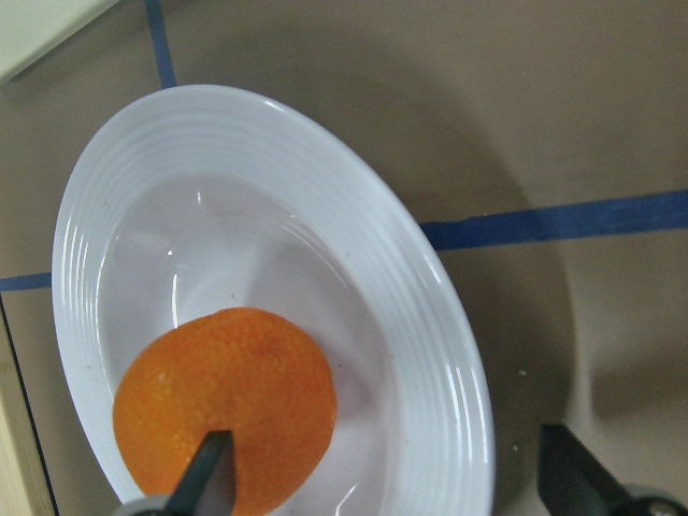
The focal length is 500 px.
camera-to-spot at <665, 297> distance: 13 centimeters
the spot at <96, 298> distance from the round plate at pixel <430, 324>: 17 centimeters
